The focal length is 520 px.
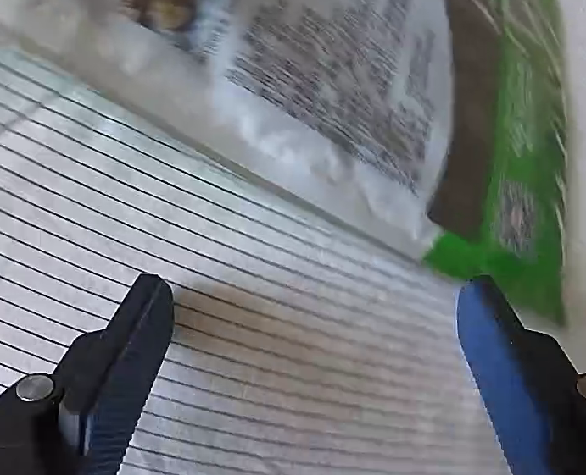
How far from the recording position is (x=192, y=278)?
0.442 feet

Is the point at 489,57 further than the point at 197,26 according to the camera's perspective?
Yes

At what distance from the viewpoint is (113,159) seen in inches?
5.01

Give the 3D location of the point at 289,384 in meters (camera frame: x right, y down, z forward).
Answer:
(-0.001, 0.042, 0.143)

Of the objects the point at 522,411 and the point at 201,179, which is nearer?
the point at 522,411

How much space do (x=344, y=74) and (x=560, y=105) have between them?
15.1 cm

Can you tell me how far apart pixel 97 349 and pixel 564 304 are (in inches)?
8.09

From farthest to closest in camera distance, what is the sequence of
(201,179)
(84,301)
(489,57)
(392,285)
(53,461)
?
(489,57), (392,285), (201,179), (84,301), (53,461)

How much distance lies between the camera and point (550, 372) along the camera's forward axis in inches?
3.29

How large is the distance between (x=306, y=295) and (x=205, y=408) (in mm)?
44

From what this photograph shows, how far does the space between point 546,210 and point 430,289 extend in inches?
3.38

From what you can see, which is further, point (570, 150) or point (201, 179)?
point (570, 150)

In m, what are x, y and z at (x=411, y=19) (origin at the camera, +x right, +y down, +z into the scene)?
(0.045, -0.081, 0.182)

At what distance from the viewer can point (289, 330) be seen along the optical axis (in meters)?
0.15

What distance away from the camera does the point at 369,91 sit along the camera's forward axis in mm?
164

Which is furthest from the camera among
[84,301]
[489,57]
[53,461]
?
[489,57]

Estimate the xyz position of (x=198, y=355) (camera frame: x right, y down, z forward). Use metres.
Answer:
(-0.024, 0.031, 0.132)

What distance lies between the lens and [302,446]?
14.2cm

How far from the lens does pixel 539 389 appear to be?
8.0cm

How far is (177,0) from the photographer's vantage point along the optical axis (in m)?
0.13

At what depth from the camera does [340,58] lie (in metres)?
0.16

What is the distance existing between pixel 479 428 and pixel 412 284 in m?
0.06

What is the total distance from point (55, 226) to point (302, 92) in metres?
0.08
